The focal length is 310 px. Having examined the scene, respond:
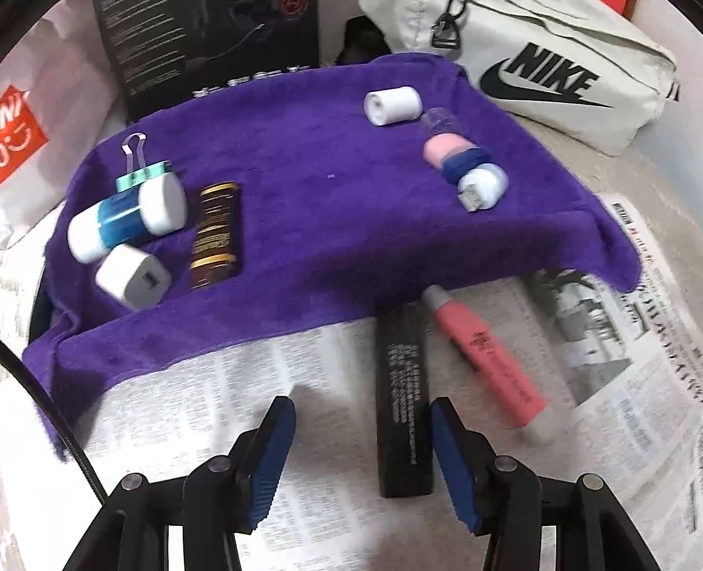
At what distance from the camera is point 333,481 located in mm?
104

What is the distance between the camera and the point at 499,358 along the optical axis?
0.12 meters

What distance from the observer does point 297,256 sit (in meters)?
0.15

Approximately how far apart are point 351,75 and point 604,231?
224 mm

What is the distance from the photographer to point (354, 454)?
110 millimetres

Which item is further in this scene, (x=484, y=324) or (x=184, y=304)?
(x=484, y=324)

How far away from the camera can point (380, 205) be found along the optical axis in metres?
0.17

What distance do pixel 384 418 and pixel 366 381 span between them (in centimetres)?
1.9

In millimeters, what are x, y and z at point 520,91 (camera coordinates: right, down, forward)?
(158, -195, 225)

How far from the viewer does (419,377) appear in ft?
0.39

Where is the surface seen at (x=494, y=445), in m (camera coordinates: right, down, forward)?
(0.061, 0.066, 0.109)

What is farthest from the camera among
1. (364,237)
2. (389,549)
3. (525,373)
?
(364,237)

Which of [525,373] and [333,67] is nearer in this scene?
[525,373]

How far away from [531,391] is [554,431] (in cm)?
2.8

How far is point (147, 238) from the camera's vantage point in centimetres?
15.2

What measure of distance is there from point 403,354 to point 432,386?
20mm

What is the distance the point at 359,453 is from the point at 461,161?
0.17m

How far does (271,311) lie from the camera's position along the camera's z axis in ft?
0.39

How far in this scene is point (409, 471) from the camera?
10.0 centimetres

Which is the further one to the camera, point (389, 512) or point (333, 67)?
point (333, 67)

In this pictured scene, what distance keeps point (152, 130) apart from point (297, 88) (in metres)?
0.13

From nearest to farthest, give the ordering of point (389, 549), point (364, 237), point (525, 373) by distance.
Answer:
point (389, 549), point (525, 373), point (364, 237)

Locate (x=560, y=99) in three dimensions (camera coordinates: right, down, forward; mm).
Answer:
(199, -193, 214)
